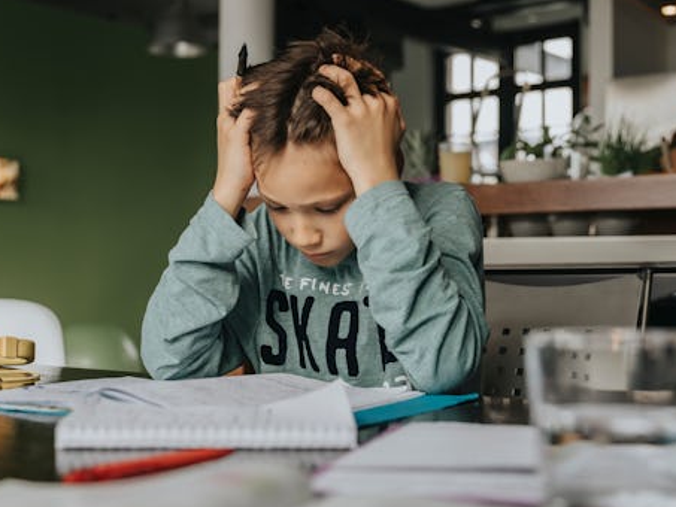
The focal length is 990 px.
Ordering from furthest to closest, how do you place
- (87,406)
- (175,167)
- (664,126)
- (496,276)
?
(175,167) → (664,126) → (496,276) → (87,406)

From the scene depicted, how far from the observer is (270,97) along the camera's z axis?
1.18 meters

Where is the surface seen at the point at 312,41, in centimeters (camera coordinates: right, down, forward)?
(-3, -28, 132)

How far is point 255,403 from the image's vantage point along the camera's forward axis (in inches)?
31.2

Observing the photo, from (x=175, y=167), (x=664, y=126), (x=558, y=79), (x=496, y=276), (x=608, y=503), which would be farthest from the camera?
(x=558, y=79)

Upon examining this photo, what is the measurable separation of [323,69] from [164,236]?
6360 millimetres

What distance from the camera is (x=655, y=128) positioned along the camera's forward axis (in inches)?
231

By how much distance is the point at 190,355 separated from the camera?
120 cm

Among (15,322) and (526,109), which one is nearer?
(15,322)

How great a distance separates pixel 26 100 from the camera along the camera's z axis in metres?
6.41

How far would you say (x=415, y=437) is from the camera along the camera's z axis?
639 mm

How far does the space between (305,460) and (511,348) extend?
824mm

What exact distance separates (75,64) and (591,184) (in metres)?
4.72

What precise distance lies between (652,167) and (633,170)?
69 mm

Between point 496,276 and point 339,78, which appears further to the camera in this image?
point 496,276

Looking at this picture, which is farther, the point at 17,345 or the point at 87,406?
the point at 17,345

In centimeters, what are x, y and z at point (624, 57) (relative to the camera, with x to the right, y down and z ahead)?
(170, -117, 593)

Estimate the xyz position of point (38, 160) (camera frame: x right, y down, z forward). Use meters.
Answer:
(-1.98, -0.62, 6.49)

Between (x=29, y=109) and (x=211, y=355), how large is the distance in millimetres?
5627

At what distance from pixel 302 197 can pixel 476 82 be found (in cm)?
860

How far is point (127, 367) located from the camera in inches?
149

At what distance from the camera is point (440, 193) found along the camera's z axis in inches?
50.6

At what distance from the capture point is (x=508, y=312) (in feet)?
4.70
